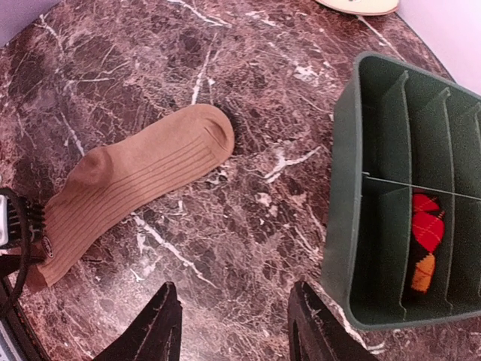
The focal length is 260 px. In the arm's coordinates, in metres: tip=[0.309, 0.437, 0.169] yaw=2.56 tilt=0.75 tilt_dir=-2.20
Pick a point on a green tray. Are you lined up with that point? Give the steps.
Green tray: pixel (406, 124)
Going straight down, the gripper lands at: (229, 280)
Offset right in the picture ≈ 0.164 m
Offset up in the picture ≈ 0.129 m
Picture right, in the arm's axes = (cos(yaw), sin(yaw)) = (cos(2.56), sin(2.56)) = (-0.836, 0.549)
Picture up, in the arm's axes = (-sin(yaw), cos(yaw)) = (-0.549, -0.836)
Move = offset right · picture right + offset up · picture up = 0.164 · (-0.836, 0.549) + 0.129 · (-0.549, -0.836) = (-0.208, -0.018) m
New position = tip + move = (0.309, 0.437) + (-0.208, -0.018) = (0.101, 0.419) m
Length of the move = √((-0.208)² + (-0.018)²) = 0.209 m
Lined up (within 0.02 m)? 0.209 ≥ 0.02, so no
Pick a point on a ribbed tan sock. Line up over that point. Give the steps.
Ribbed tan sock: pixel (121, 176)
Going straight down, the gripper lands at: (229, 280)
Offset right in the picture ≈ -0.114 m
Offset up in the picture ≈ 0.102 m
Picture right, in the arm's axes = (cos(yaw), sin(yaw)) = (cos(2.56), sin(2.56)) = (-0.836, 0.549)
Picture up, in the arm's axes = (-sin(yaw), cos(yaw)) = (-0.549, -0.836)
Move = offset right · picture right + offset up · picture up = -0.114 · (-0.836, 0.549) + 0.102 · (-0.549, -0.836) = (0.039, -0.148) m
New position = tip + move = (0.309, 0.437) + (0.039, -0.148) = (0.348, 0.289) m
Length of the move = √(0.039² + (-0.148)²) = 0.153 m
Lined up already (within 0.02 m)? 0.153 ≥ 0.02, so no
